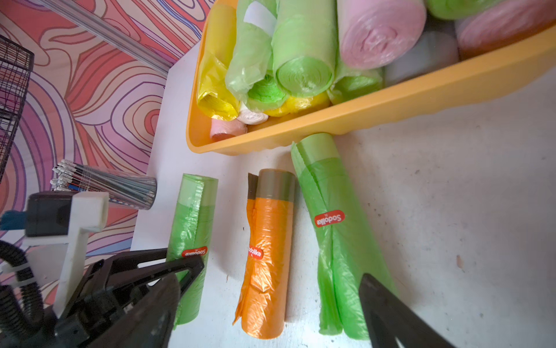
- What is the Euclidean distance from the gripper fingertips to the pale green roll @ [305, 32]? (in m) A rough figure will do.
- 0.16 m
- Sideways, where's the red label @ [334, 216] compared to the fingertips? (in m) A rough figure will do.
- right 0.05 m
- Sideways, where's the shallow orange-yellow plastic storage box @ [481, 79] compared to the fingertips? (in m) A rough figure will do.
- right 0.10 m
- I'd like to know the vertical offset, gripper frame, from my fingers' line to the shallow orange-yellow plastic storage box @ [481, 79]. (in m) A rough figure will do.
- up 0.08 m
